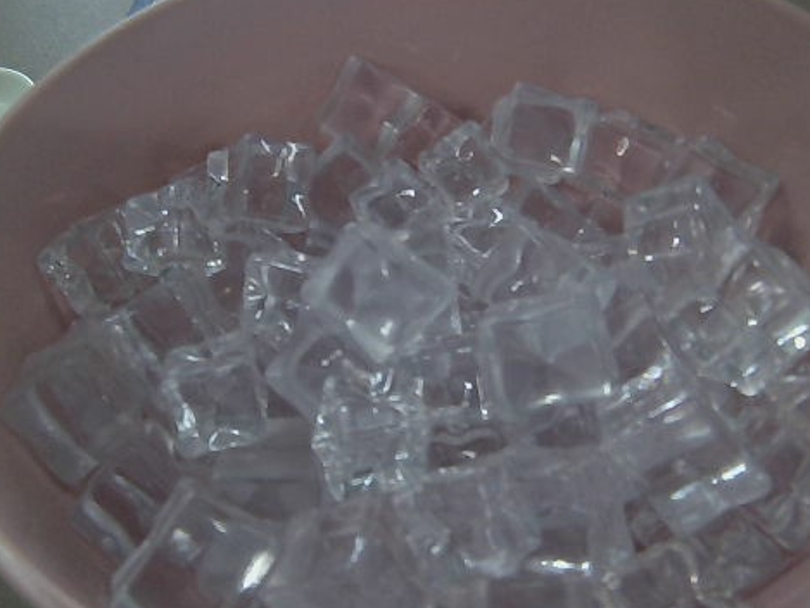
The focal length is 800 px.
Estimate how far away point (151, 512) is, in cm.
16.0
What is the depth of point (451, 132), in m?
0.23
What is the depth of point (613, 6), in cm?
20.7
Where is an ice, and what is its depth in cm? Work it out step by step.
Position in the image: (182, 589)
Opposite edges: (144, 544), (245, 603)
Span in the image = √((245 - 144)² + (603 - 544)²) = 117 px
True span ≈ 2.1 cm
Depth = focal length × true span / span in the image = 800 × 2.1 / 117 = 14.4 cm
